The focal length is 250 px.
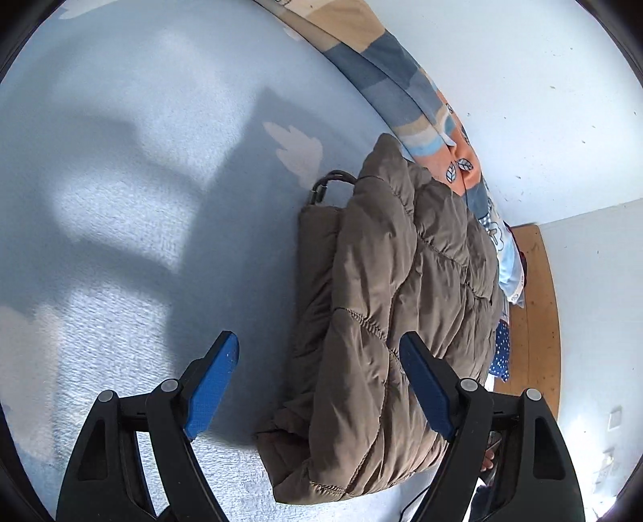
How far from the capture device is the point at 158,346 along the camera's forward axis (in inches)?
5.26

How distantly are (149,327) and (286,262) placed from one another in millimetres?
135

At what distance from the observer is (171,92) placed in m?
0.157

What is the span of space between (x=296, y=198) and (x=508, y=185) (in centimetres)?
126.6

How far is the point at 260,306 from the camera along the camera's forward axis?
0.201 m

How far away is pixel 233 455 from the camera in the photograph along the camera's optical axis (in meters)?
0.142

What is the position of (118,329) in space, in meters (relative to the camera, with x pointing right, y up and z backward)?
(-0.128, -0.039, -0.115)

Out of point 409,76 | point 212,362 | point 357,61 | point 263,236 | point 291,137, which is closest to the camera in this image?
point 212,362

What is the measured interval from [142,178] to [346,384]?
19.8cm

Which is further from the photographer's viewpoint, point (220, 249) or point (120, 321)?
point (220, 249)

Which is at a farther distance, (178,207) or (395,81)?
(395,81)

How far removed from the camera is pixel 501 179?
0.934 m

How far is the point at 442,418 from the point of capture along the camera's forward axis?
0.063 m

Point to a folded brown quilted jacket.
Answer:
(402, 301)

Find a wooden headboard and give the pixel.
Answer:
(539, 321)

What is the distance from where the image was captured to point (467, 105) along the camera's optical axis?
0.688 meters

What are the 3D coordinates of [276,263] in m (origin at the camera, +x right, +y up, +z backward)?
(-0.039, 0.005, -0.222)

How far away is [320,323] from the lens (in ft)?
0.585

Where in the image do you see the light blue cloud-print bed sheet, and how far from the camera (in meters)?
[140, 200], 0.138 meters

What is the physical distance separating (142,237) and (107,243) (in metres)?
0.028
